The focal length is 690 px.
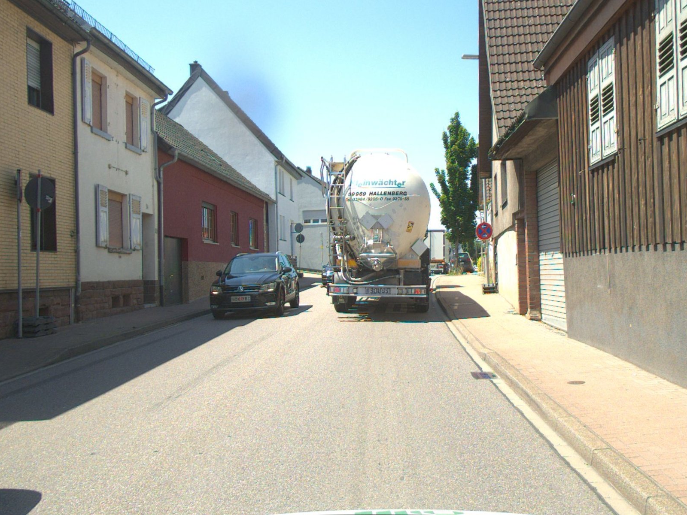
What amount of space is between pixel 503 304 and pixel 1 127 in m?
12.2

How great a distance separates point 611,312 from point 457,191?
35.7 m

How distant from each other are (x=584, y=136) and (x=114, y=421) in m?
7.23

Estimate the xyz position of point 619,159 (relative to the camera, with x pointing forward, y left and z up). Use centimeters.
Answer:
(839, -339, 114)

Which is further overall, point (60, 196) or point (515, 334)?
point (60, 196)

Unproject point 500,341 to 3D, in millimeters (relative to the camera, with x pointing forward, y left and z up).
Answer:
(11465, -2619, -1340)

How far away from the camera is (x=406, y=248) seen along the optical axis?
633 inches

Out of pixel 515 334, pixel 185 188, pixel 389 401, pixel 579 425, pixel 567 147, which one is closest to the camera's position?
pixel 579 425

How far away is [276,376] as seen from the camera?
887 cm

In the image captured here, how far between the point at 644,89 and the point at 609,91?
4.17ft

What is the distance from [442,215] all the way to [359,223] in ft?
99.3

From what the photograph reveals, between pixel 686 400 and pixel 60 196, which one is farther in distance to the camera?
pixel 60 196

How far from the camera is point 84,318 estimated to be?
52.9 ft

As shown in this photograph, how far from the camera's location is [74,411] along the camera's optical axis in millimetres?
7148

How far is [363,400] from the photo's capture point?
286 inches

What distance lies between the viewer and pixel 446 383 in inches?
320

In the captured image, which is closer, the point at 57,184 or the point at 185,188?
the point at 57,184

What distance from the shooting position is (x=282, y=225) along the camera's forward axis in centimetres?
4418

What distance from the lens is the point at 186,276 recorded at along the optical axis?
79.5 ft

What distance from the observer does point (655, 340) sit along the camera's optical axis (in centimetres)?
754

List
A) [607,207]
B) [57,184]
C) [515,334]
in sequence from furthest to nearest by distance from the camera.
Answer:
[57,184], [515,334], [607,207]

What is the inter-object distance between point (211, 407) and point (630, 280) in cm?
507

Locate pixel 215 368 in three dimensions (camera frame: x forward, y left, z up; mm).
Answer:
(9551, 1747, -1445)
